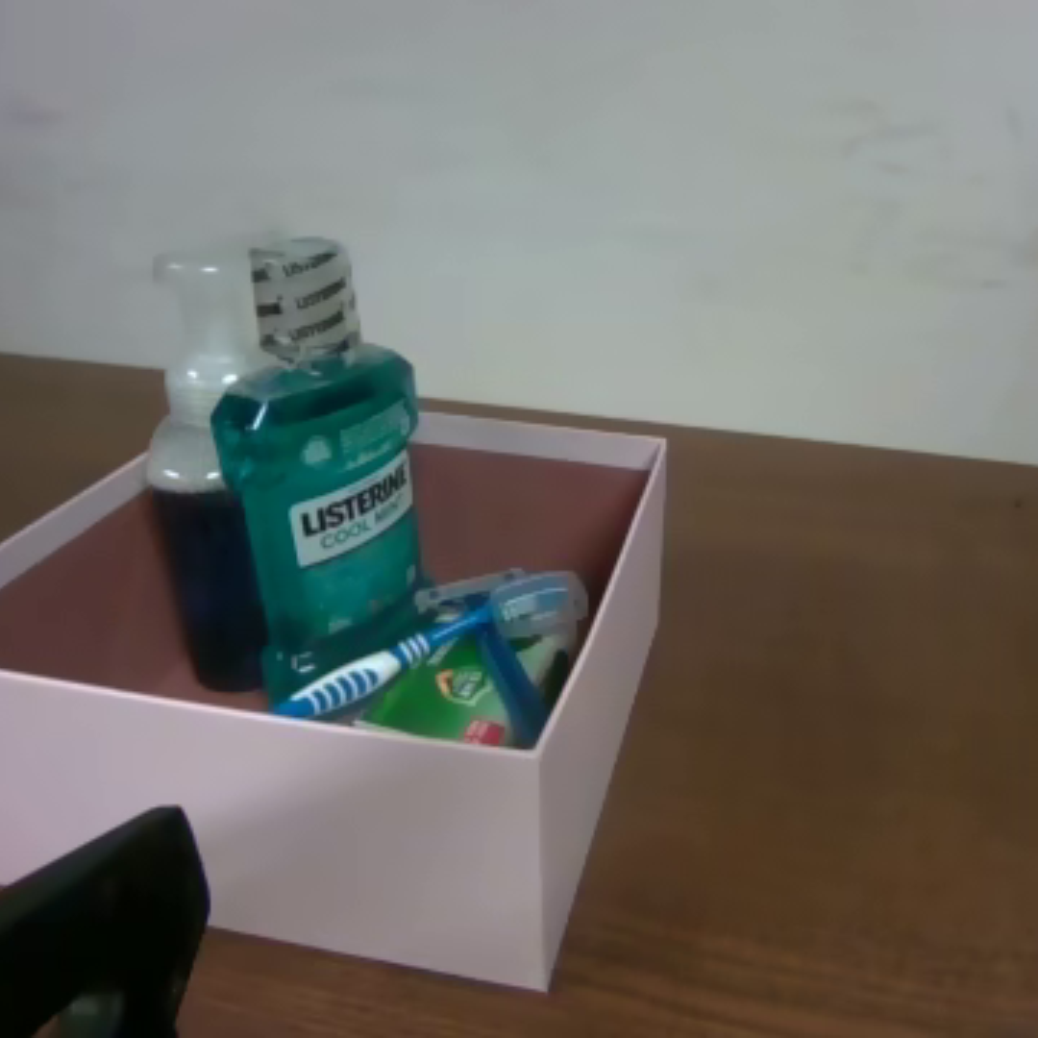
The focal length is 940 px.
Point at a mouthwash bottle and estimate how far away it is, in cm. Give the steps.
Position in the image: (318, 419)
Edges: (279, 243), (364, 652)
Size in the image = √((364 - 279)² + (652 - 243)²) = 418 px
Physical size ≈ 15.1 cm
Distance from the camera = focal length · physical size / size in the image = 940 · 15.1 / 418 = 34.0 cm
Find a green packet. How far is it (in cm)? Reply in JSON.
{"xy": [439, 704], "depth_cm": 34.0}
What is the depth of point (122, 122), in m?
0.616
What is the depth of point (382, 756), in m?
0.231
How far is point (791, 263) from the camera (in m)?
0.586
